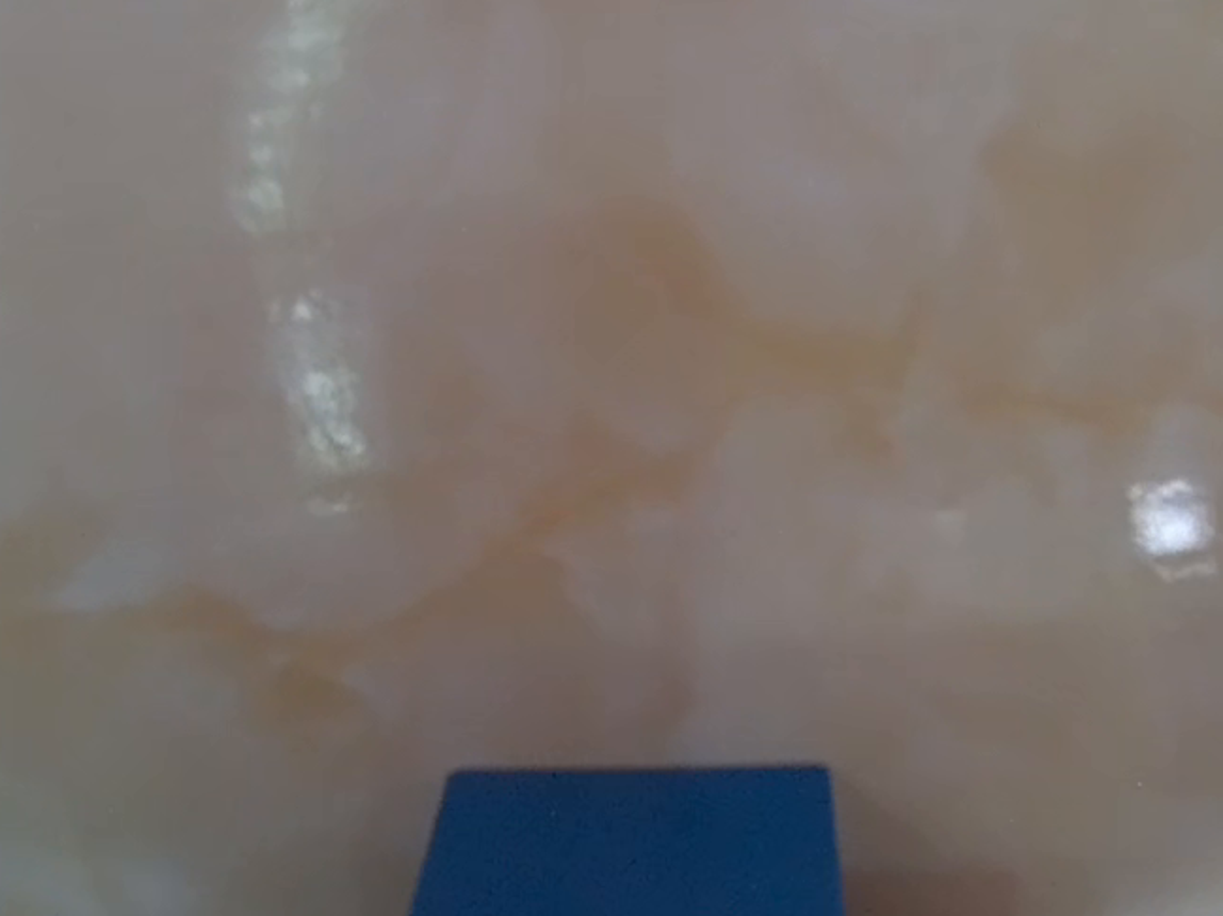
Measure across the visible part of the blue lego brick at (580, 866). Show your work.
Actual size: about 3.1 cm
Edge pixels: (423, 863), (841, 873)
Apparent size = sqrt((841 - 423)^2 + (873 - 863)^2) = 418 px
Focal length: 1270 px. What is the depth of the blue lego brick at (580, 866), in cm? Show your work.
Depth = focal length * actual size / apparent size = 1270 * 3.1 / 418 = 9.4 cm
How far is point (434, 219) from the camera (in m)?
0.087
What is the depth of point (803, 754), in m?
0.104
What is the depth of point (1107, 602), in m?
0.097
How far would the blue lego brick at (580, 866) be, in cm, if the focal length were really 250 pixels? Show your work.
Depth = focal length * actual size / apparent size = 250 * 3.1 / 418 = 1.9 cm
